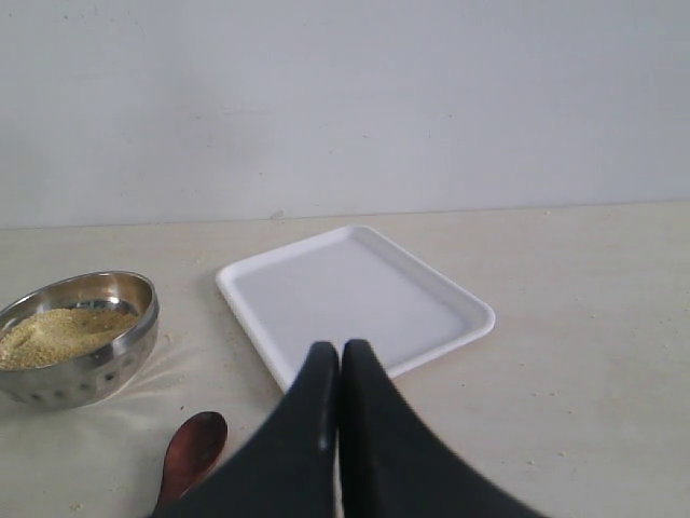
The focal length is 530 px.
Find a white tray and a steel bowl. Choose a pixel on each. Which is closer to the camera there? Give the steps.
White tray: pixel (341, 285), depth: about 55.2 cm
Steel bowl: pixel (78, 382), depth: about 40.1 cm
Depths: 40.1 < 55.2
Closer to the camera: steel bowl
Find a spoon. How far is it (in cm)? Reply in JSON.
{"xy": [197, 442], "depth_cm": 37.8}
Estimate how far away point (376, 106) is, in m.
0.630
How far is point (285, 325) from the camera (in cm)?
49.9
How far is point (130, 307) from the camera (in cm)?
48.1
